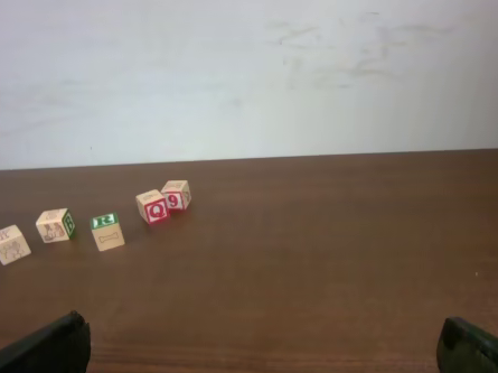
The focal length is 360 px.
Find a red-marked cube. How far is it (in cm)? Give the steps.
Position in the image: (149, 201)
Edge pixels: (148, 191), (157, 221)
Size in pixels = √((157 − 148)² + (221 − 191)²) = 31 px
Physical size ≈ 4.1 cm
Distance = focal length × physical size ÷ size in pixels = 360 × 4.1 ÷ 31 = 47.6 cm
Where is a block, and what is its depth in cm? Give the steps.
Position in the image: (8, 241)
Edge pixels: (1, 229), (16, 258)
Size in pixels = √((16 − 1)² + (258 − 229)²) = 33 px
Physical size ≈ 3.7 cm
Distance = focal length × physical size ÷ size in pixels = 360 × 3.7 ÷ 33 = 40.4 cm
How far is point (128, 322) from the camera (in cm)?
32.7
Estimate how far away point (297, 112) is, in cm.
59.0
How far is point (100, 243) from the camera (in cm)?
41.9
